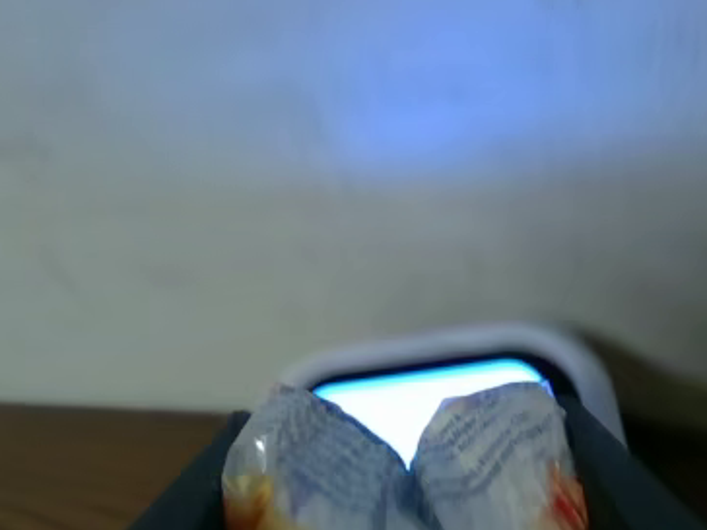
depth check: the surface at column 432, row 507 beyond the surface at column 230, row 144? nope
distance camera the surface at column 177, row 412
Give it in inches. Maybe 11.2in.
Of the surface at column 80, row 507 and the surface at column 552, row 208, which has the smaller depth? Going with the surface at column 552, row 208.
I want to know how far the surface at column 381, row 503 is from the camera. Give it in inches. Depth: 2.8in.
